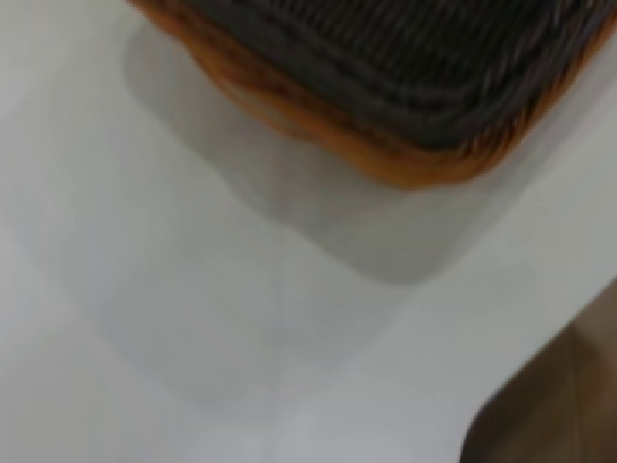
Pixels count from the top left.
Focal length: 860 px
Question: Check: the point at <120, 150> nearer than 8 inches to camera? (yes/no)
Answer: no

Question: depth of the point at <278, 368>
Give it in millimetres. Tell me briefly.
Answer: The depth of the point at <278, 368> is 406 millimetres.

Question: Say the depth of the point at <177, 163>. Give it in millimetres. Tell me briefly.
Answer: The depth of the point at <177, 163> is 444 millimetres.

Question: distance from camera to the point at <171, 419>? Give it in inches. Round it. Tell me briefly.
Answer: The camera is separated from the point at <171, 419> by 16 inches.

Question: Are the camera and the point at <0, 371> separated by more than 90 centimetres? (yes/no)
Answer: no

